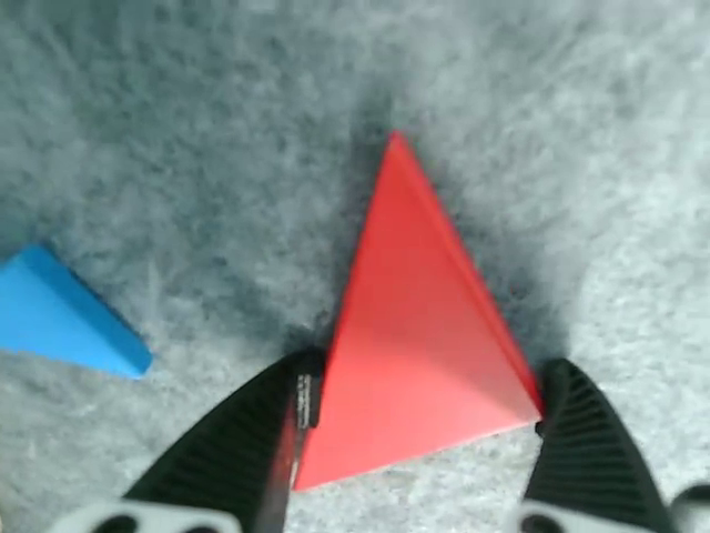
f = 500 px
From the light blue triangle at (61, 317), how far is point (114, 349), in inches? 0.5 in
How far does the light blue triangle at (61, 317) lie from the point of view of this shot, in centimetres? 10.3 cm
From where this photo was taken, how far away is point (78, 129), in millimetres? 91 mm
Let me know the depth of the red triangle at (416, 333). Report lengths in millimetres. 99 mm
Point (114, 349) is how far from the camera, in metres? 0.108 m
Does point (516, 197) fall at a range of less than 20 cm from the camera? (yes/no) yes
